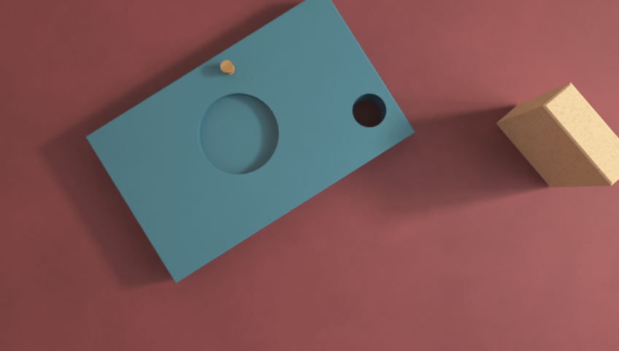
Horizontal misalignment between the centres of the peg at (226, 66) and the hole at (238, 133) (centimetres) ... 3.4
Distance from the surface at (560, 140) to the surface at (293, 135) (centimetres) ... 12.6
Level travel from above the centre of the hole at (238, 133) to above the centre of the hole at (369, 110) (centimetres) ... 6.8
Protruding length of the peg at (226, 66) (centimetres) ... 0.6
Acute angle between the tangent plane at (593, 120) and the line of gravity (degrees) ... 90
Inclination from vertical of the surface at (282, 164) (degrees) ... 90
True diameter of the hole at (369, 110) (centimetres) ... 1.7
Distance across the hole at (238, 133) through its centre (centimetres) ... 4.2
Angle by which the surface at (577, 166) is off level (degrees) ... 90
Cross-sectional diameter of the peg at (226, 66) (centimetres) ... 0.6
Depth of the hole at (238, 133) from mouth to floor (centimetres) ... 0.5
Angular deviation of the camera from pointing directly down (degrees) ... 2
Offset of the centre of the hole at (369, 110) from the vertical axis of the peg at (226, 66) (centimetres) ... 7.5
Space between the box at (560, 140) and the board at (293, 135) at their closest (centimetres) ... 4.8
